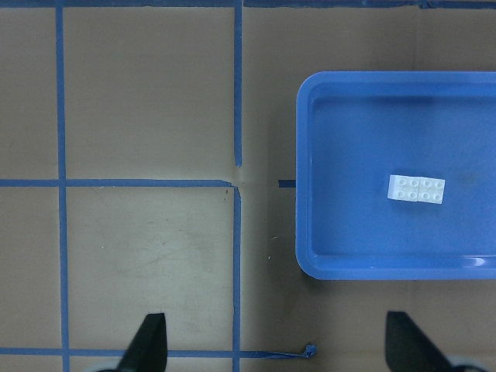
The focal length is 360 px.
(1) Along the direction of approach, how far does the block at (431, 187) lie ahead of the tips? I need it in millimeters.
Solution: 311
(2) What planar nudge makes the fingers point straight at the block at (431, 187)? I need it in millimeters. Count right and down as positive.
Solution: (224, -24)
